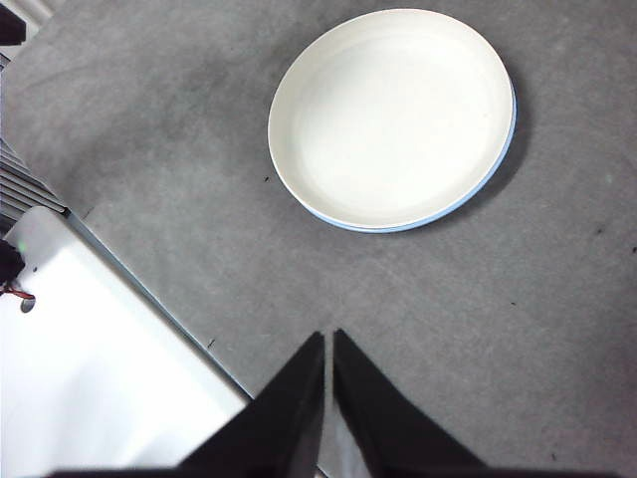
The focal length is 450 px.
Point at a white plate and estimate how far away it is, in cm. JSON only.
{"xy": [392, 114], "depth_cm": 40.2}
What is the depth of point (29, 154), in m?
0.554
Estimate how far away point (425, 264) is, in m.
0.349
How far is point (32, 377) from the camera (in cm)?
42.6
